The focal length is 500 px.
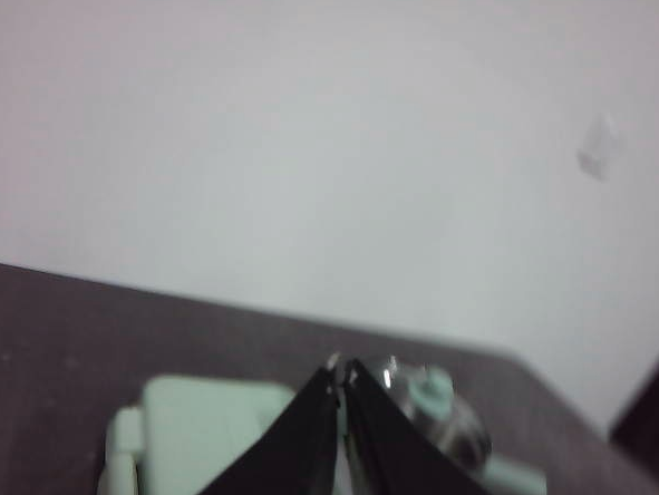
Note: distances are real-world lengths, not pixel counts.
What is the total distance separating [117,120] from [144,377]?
13.19 inches

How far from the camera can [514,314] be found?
113.0 cm

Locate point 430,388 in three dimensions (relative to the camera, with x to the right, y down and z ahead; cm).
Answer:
(10.2, 14.2, 50.4)

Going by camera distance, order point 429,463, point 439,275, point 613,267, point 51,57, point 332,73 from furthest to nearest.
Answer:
point 613,267 > point 439,275 > point 332,73 > point 51,57 > point 429,463

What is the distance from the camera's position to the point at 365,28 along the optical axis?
29.17 inches

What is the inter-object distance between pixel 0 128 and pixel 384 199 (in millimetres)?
559

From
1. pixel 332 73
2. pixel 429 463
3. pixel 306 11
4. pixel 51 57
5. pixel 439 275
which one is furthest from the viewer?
pixel 439 275

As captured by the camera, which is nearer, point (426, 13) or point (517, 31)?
point (426, 13)

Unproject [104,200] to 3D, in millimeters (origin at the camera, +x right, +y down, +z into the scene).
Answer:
(-313, -66, 717)

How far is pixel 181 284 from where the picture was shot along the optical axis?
818 mm

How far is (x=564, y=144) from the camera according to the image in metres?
0.959

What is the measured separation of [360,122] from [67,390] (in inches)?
21.38

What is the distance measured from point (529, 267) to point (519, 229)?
0.107 meters

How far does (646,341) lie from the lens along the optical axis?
1.370 meters

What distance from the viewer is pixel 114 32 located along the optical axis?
639 millimetres

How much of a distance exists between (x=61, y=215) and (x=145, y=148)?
146 millimetres

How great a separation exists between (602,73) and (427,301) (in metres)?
0.530

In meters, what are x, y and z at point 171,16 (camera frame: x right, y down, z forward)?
(-0.199, -0.292, 0.653)

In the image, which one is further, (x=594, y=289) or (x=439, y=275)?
(x=594, y=289)

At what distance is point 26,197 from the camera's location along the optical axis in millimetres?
681

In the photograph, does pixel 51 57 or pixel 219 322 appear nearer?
pixel 51 57

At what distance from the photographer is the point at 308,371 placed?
0.750 meters

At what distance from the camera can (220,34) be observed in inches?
26.76
